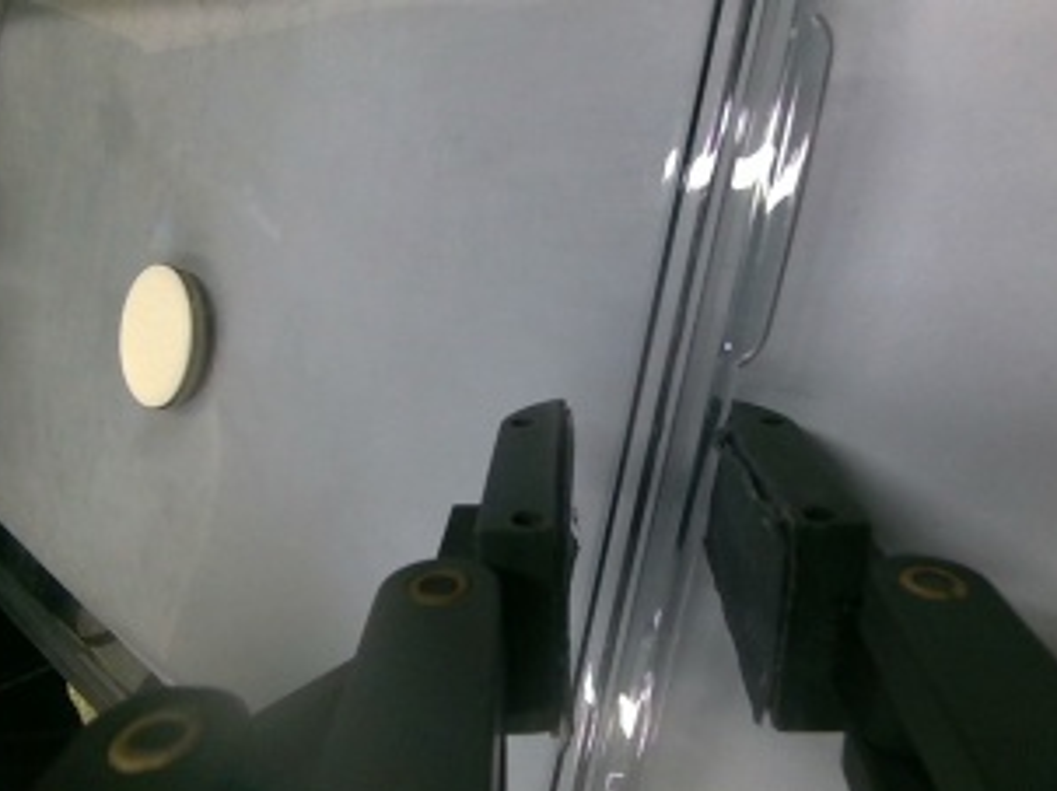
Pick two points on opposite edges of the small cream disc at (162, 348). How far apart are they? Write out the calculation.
Physical size ≈ 3.3 cm
Edge pixels: (162, 267), (162, 407)
Size in the image = 407 - 267 = 140 px
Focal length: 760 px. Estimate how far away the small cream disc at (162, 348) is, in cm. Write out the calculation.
Depth = focal length · physical size / size in the image = 760 · 3.3 / 140 = 17.9 cm
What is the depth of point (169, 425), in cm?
18.5
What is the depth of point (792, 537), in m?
0.07
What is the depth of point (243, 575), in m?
0.17
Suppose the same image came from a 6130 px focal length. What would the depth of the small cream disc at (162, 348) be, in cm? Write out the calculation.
Depth = focal length · physical size / size in the image = 6130 · 3.3 / 140 = 144.5 cm
